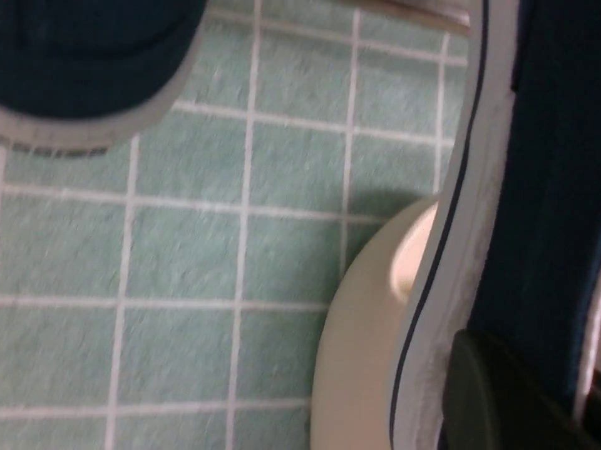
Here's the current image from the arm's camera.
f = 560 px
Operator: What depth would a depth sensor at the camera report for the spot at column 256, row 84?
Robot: 0.249 m.
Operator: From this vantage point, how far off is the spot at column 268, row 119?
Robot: 0.250 m.
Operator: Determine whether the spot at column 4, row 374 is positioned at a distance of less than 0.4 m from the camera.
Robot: Yes.
